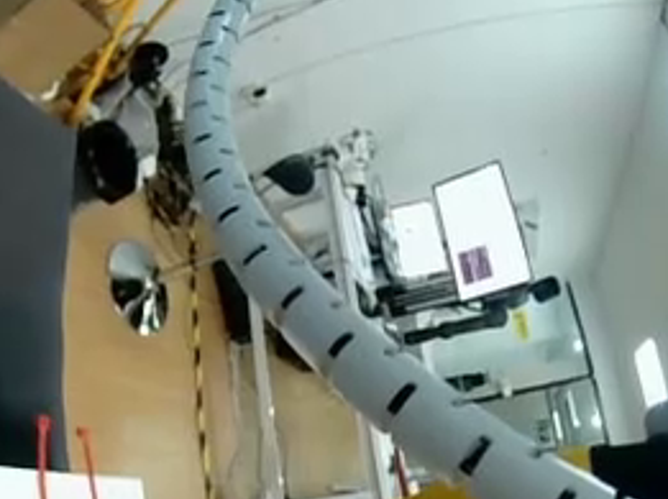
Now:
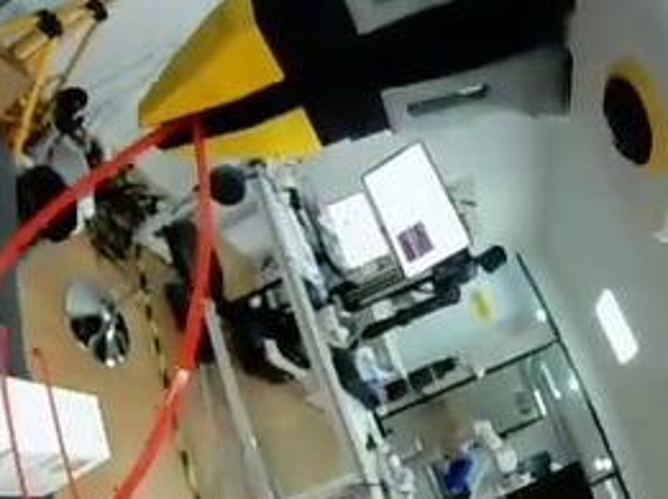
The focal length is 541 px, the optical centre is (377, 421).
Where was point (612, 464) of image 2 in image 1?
out of view
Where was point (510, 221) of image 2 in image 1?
[567, 247]
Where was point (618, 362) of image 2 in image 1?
[645, 407]
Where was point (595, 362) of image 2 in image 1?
[622, 404]
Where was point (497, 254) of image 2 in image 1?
[551, 285]
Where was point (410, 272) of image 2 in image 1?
[464, 294]
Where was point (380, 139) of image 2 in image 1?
[456, 146]
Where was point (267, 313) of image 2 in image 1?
hidden
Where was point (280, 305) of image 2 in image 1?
hidden
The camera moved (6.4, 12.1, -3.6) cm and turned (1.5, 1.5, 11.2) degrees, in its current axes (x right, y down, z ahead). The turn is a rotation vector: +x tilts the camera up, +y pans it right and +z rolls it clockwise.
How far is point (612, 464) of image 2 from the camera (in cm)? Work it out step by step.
Match in image 1: out of view, so can't triangulate
Estimated depth ≈ 523.1 cm
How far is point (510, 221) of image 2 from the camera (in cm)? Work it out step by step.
Match in image 1: (567, 247)
Lens distortion: too large to triangulate
Estimated depth ≈ 531.4 cm
